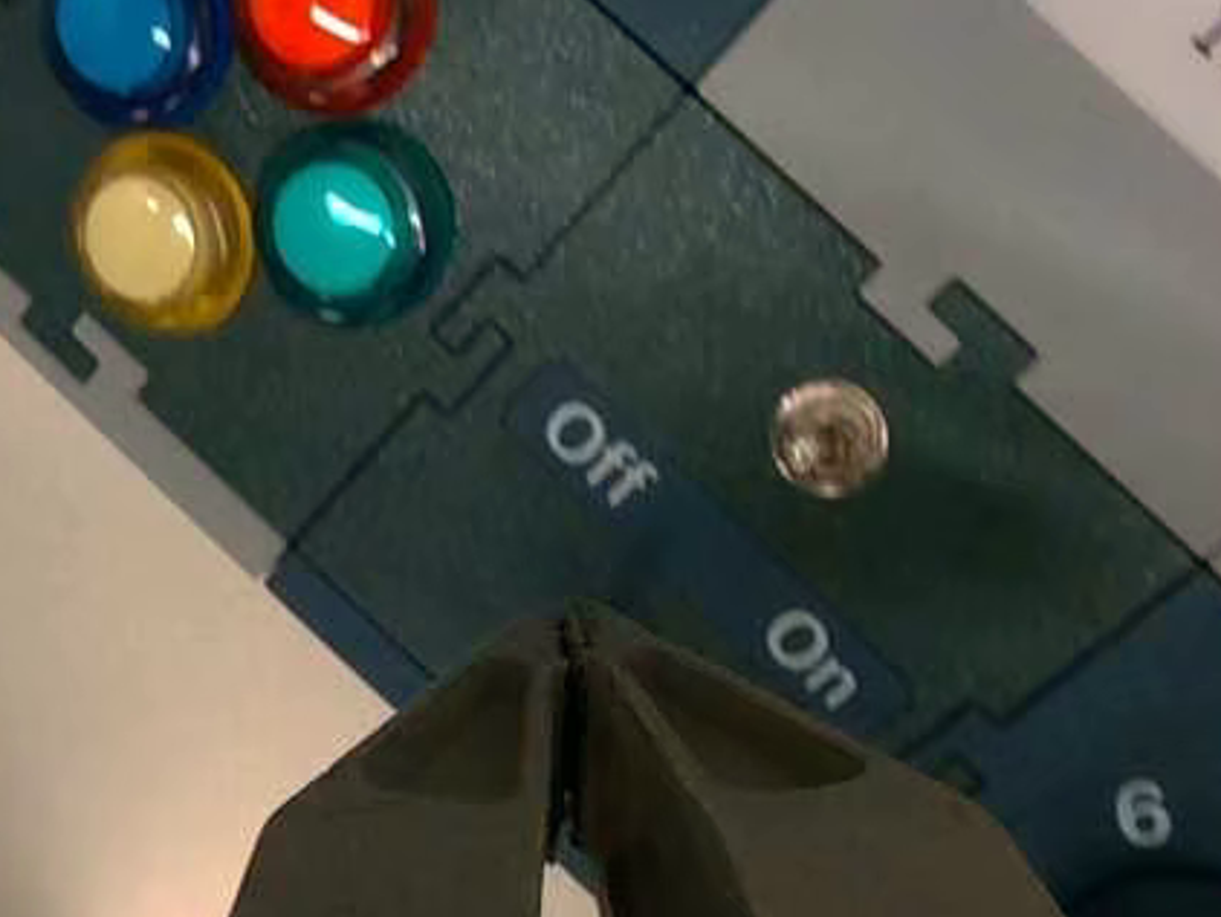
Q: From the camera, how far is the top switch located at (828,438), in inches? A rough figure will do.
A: 7
